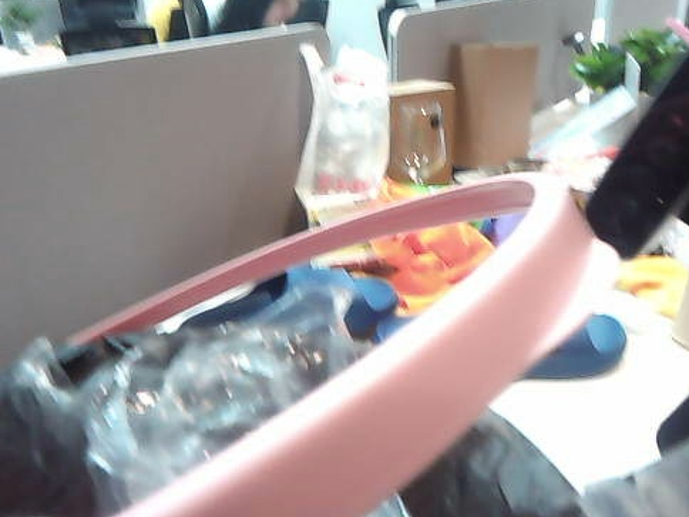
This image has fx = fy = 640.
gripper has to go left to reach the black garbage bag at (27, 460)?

Yes.

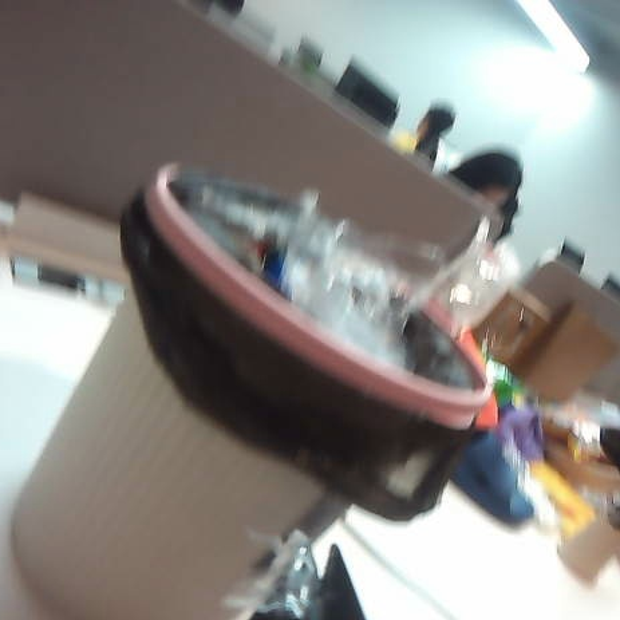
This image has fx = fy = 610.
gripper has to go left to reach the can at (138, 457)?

Yes.

